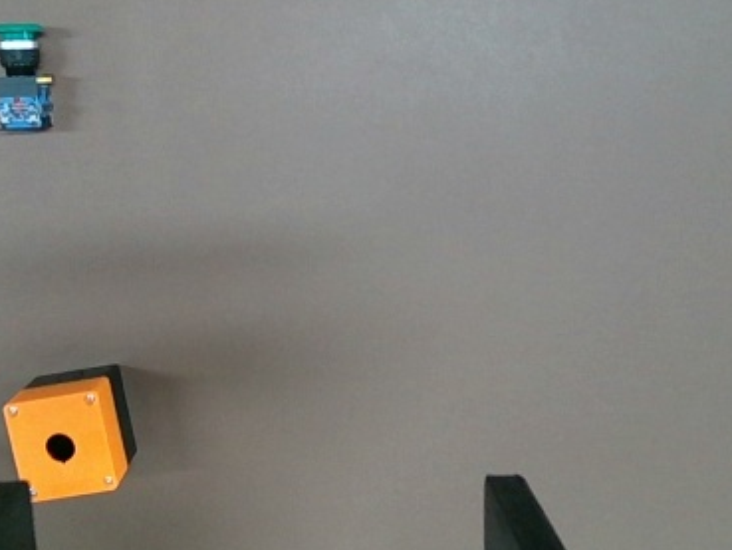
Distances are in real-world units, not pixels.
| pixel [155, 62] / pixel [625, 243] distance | 15.5 in |
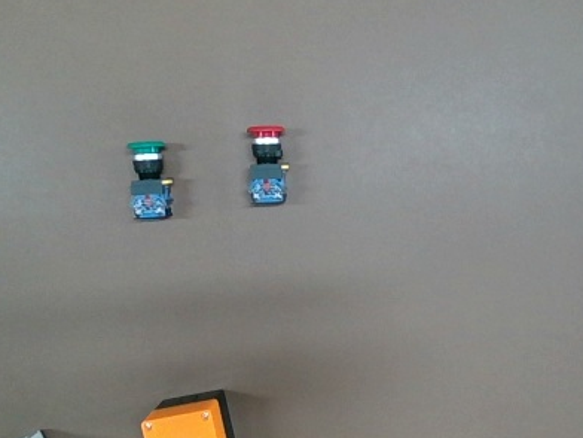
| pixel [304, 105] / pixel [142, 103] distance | 6.7 in |
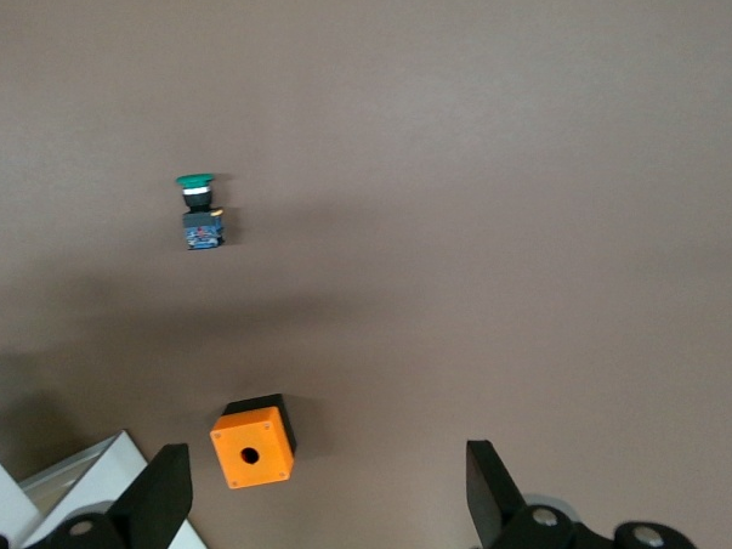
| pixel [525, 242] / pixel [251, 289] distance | 12.4 in |
